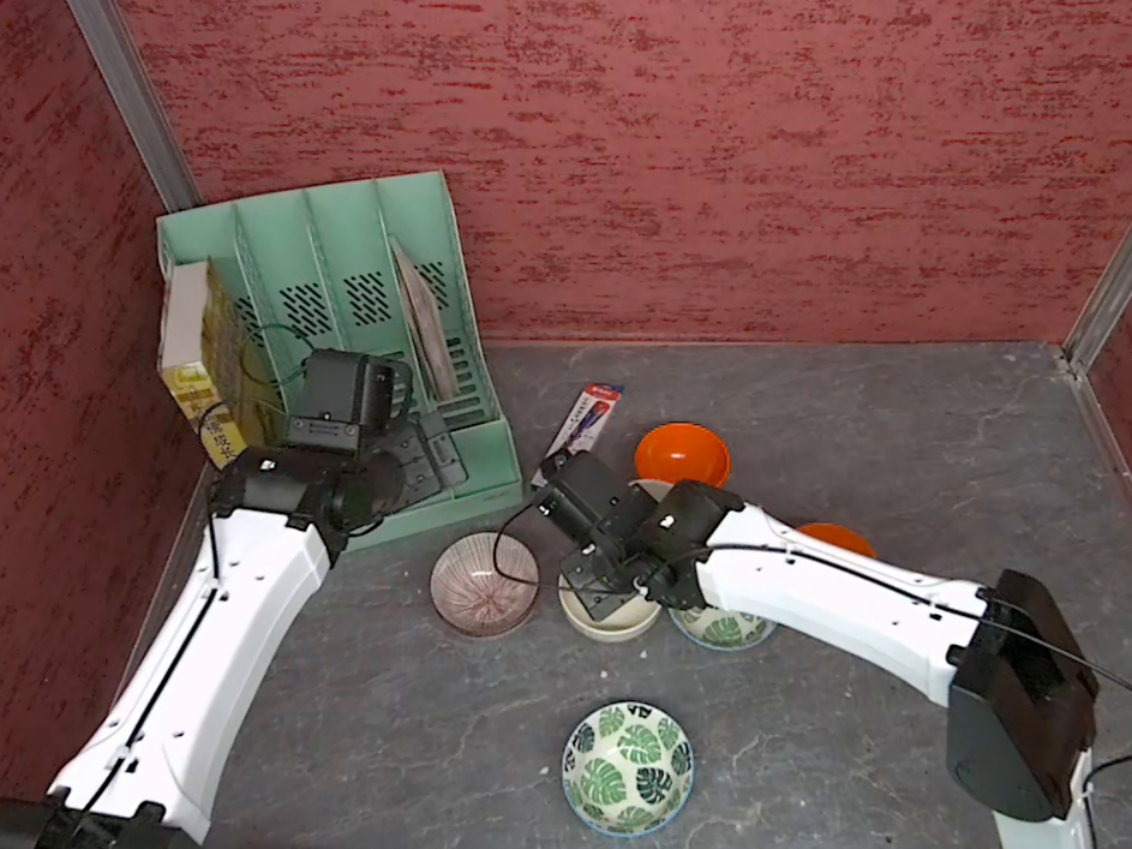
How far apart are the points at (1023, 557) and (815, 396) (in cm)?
33.1
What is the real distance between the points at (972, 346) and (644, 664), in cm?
67.5
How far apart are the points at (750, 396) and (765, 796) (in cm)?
52.7
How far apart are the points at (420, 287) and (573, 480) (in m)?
0.482
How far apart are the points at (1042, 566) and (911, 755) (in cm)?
29.9
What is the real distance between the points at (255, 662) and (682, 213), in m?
0.783
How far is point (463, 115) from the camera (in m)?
0.991
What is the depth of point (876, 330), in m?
1.260
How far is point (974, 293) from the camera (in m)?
1.196
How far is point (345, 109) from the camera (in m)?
0.990
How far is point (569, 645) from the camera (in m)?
0.945
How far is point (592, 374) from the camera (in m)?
1.209
